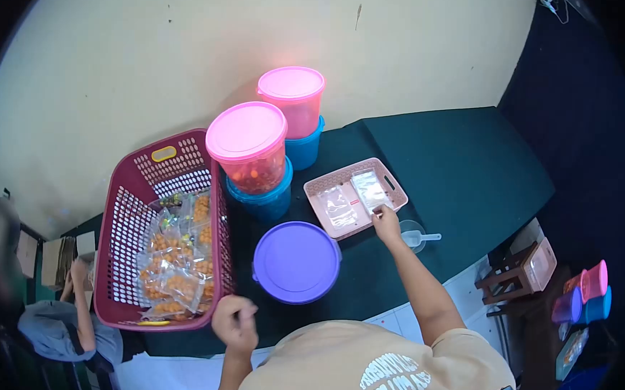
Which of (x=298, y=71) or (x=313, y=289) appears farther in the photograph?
(x=298, y=71)

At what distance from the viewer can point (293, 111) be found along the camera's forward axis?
0.68 metres

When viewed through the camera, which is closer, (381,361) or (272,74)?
(381,361)

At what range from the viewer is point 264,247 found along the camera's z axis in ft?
1.72

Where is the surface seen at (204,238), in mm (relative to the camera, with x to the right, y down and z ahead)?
(-323, 126, 592)

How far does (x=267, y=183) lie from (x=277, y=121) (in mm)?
179

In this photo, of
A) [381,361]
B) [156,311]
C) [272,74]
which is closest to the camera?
[381,361]

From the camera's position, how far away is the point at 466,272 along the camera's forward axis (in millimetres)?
1374

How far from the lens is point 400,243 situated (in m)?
0.51

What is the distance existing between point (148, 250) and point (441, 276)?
112.4cm

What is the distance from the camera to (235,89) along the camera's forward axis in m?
0.69

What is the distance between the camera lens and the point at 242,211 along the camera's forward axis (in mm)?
733

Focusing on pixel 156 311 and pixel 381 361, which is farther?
pixel 156 311

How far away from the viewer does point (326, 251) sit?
1.733 feet

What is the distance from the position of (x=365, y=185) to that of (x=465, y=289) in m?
1.38

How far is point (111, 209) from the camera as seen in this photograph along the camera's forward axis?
1.612 ft

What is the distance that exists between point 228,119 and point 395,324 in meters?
1.51

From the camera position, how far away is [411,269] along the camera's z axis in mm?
447

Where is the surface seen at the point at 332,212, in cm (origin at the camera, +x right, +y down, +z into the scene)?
(7.2, 6.2, 80.0)

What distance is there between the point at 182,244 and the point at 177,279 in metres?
0.14

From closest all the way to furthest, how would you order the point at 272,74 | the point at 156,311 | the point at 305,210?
1. the point at 156,311
2. the point at 272,74
3. the point at 305,210

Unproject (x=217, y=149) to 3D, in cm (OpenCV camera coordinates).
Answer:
(-23.4, -11.5, 50.4)

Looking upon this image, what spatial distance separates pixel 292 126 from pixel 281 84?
0.515 feet
